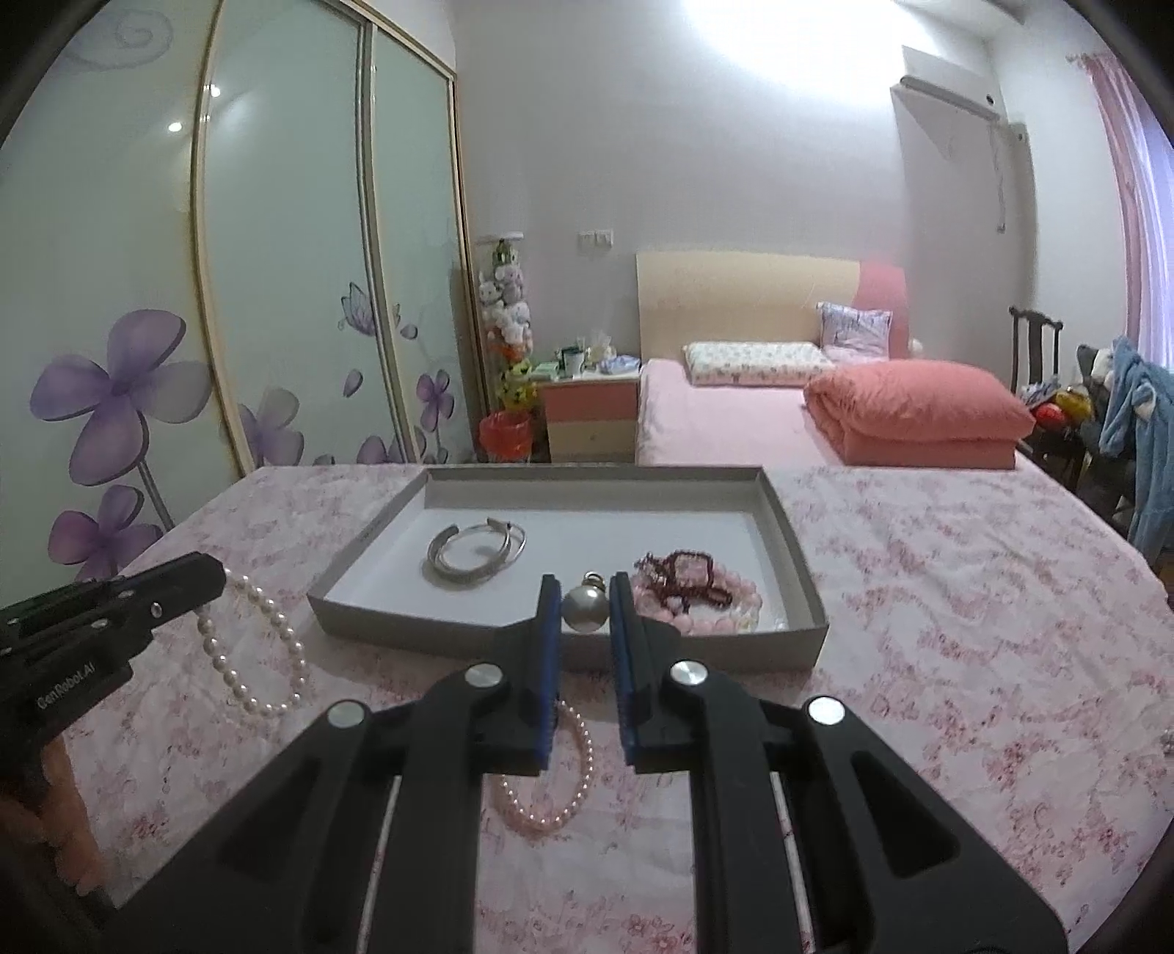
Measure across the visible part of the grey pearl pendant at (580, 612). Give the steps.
Real size ≈ 1.4 cm
Opposite edges: (568, 625), (605, 589)
Apparent size = √((605 − 568)² + (625 − 589)²) = 52 px
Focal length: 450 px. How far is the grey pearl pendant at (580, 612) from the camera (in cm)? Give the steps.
Depth = focal length × real size ÷ apparent size = 450 × 1.4 ÷ 52 = 12.1 cm
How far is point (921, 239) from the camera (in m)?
1.732
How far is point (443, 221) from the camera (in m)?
1.894
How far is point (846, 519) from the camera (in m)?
0.357
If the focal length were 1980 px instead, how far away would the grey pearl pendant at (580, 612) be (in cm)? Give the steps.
Depth = focal length × real size ÷ apparent size = 1980 × 1.4 ÷ 52 = 53.3 cm
